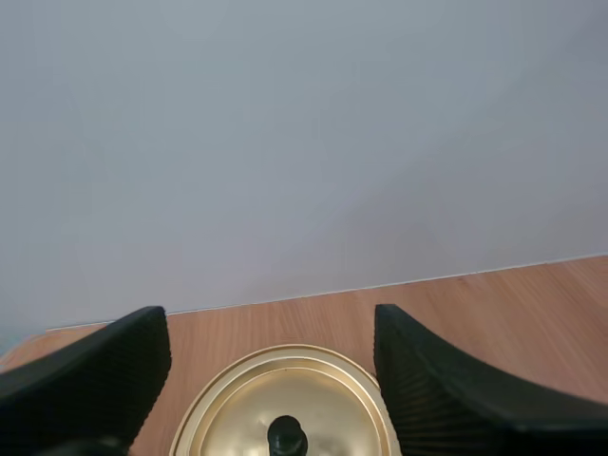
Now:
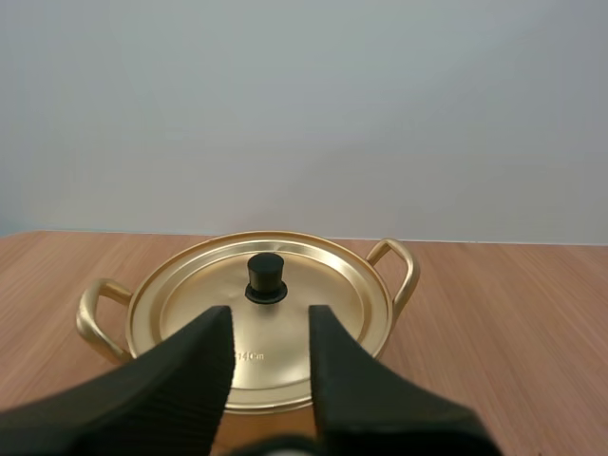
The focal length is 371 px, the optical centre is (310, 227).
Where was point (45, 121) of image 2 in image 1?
[29, 244]
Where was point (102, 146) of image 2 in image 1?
[93, 256]
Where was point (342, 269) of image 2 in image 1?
[354, 386]
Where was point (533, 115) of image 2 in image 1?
[526, 161]
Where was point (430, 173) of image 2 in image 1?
[426, 226]
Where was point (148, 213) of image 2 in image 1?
[153, 299]
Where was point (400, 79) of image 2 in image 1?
[385, 153]
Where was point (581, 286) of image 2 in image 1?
[580, 319]
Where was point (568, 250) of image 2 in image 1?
[566, 268]
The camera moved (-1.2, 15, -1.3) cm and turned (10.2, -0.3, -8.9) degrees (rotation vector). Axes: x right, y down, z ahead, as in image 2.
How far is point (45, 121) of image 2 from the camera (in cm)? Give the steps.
In image 1: (29, 244)
Lens distortion: small
Without the rotation = (29, 244) rotated by (-10.2, 0.3, 8.9) degrees = (24, 266)
Parallax in y = 266 - 121 = 145 px
Pixels from centre = 266 - 227 = 39 px
Depth = (focal length * move down - pixels from centre * move ahead) / parallax = (371 * 15 - 39 * (-1.3)) / 145 = (5565 - (-50.7)) / 145 = 5615.7 / 145 = 38.7 cm
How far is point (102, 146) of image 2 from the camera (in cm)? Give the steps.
In image 1: (93, 256)
Lens distortion: small
Without the rotation = (93, 256) rotated by (-10.2, 0.3, 8.9) degrees = (84, 289)
Parallax in y = 289 - 146 = 143 px
Pixels from centre = 289 - 227 = 62 px
Depth = (focal length * move down - pixels from centre * move ahead) / parallax = (371 * 15 - 62 * (-1.3)) / 143 = (5565 - (-80.6)) / 143 = 5645.6 / 143 = 39.5 cm
